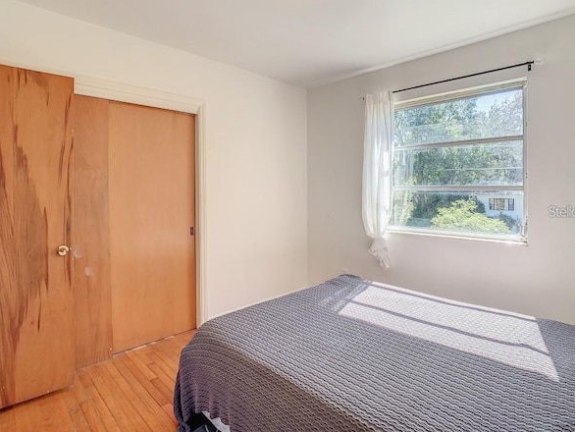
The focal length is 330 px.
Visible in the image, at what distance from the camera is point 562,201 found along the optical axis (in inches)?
90.5

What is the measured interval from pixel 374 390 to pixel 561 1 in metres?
2.62

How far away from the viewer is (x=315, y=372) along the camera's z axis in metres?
1.33

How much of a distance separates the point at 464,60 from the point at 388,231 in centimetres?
162

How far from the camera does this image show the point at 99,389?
7.38 ft

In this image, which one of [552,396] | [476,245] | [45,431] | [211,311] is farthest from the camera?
[211,311]

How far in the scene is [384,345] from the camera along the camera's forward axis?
1.56 metres

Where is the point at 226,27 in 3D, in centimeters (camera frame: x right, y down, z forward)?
(-45, -139, 243)

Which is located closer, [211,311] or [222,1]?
[222,1]

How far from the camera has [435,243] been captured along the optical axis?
2949 mm

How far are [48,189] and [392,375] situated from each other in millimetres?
2233

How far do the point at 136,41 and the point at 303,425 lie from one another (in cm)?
283

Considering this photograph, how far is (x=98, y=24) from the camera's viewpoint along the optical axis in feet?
7.86

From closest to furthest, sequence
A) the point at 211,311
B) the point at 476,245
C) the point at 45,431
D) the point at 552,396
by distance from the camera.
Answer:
the point at 552,396 < the point at 45,431 < the point at 476,245 < the point at 211,311

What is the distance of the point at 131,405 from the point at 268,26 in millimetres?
2700

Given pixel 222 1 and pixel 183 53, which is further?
pixel 183 53

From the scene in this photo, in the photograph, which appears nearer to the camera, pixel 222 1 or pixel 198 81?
pixel 222 1

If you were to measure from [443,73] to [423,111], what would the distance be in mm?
351

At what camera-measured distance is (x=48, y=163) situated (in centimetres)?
211

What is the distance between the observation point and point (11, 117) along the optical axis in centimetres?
198

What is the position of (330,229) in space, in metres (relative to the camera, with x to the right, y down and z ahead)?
(0.50, 0.15, 3.80)

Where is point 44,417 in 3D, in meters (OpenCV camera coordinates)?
(-1.40, 1.17, 1.97)

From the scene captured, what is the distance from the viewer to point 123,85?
99.9 inches
